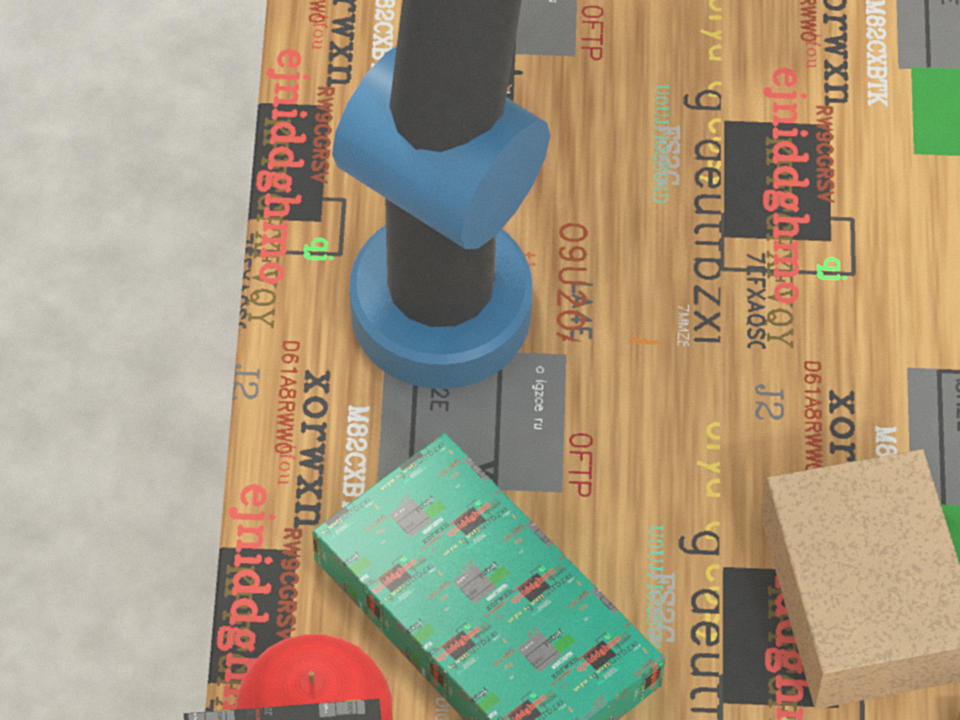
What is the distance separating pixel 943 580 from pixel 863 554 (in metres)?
0.04

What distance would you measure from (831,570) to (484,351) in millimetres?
231

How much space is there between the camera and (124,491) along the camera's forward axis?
2.90m

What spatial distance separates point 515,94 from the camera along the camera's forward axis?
201.3cm

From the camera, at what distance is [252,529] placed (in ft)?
6.12

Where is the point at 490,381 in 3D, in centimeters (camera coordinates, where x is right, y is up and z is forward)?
(0.6, -1.2, 191.4)

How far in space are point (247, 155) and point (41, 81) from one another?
0.677 ft

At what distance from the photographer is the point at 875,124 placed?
6.578ft

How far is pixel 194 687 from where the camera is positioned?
280.8 centimetres

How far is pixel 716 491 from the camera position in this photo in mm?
1880

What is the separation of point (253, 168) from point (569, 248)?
19.1 centimetres

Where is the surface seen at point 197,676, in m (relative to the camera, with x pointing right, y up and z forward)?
(-0.233, -0.261, 2.813)

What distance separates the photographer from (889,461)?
1.84 m

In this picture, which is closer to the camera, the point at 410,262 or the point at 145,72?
the point at 410,262

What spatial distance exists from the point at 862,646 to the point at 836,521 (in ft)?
0.24

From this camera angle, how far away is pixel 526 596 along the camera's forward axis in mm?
1807

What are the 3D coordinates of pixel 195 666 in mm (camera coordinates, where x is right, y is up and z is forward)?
(-235, -253, 2818)

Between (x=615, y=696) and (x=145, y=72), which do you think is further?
(x=145, y=72)

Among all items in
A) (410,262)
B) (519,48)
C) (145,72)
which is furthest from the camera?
(145,72)

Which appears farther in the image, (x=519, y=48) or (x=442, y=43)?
(x=519, y=48)

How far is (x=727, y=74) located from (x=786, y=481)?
0.30m

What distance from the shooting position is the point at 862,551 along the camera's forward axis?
1.81 m

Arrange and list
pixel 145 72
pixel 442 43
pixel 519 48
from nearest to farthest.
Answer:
pixel 442 43 → pixel 519 48 → pixel 145 72
